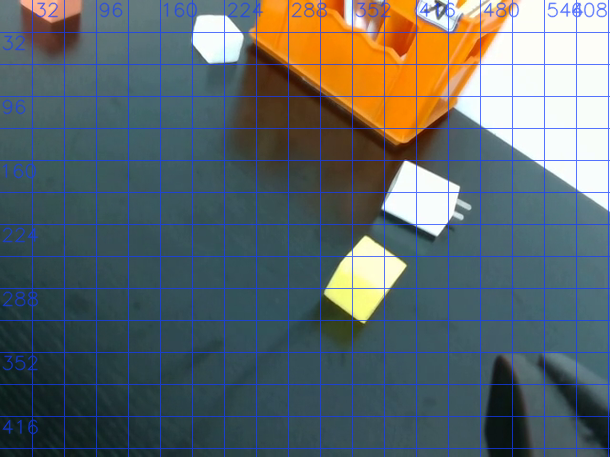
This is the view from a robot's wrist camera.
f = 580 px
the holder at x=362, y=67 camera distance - 0.544 meters
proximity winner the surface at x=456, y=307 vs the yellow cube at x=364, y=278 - The yellow cube at x=364, y=278
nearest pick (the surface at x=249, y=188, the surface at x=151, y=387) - The surface at x=151, y=387
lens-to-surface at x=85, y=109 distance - 0.443 meters
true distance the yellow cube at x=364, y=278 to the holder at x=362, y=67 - 0.251 meters
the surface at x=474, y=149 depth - 0.611 meters
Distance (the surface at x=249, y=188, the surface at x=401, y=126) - 0.185 meters
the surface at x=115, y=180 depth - 0.406 meters
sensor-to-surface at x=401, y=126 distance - 0.554 meters
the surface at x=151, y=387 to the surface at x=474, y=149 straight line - 0.433 meters
